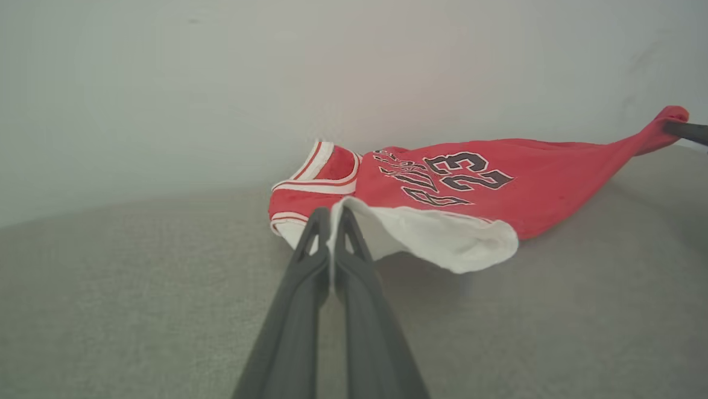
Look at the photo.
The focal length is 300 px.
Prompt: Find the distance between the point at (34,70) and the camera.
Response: roughly 341mm

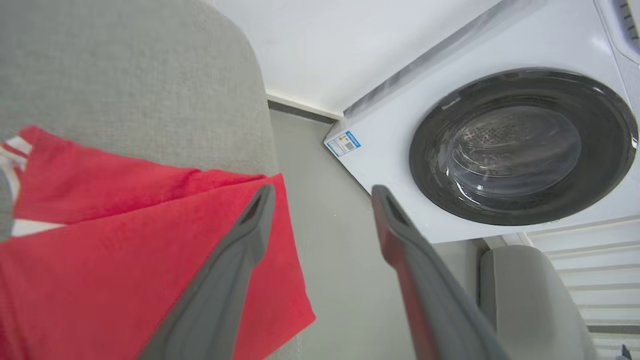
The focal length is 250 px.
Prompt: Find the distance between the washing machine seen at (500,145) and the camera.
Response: roughly 552mm

